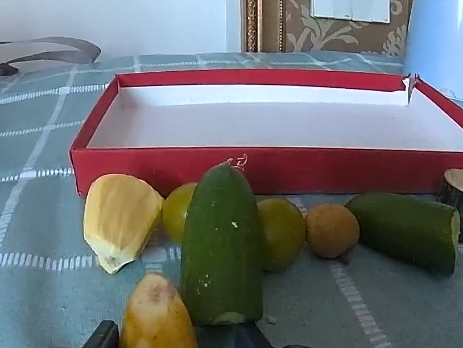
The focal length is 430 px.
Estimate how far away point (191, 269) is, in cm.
16.5
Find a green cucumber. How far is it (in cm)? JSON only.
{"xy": [220, 290], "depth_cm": 15.6}
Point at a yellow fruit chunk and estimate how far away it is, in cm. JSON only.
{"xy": [157, 344], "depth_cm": 12.7}
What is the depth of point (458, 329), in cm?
16.5
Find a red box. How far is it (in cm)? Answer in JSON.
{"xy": [296, 131], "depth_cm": 34.5}
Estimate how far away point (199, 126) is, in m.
0.362
